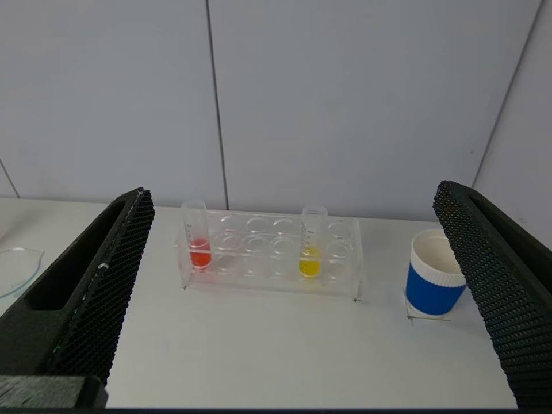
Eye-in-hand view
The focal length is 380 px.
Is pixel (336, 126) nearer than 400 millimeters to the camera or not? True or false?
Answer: false
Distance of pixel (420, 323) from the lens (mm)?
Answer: about 461 millimeters
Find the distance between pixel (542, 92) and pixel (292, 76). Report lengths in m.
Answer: about 0.299 meters
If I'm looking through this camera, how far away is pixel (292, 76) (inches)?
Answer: about 20.3 inches
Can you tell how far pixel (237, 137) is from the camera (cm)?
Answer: about 57.5 centimeters
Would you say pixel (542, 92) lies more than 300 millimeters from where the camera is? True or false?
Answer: true
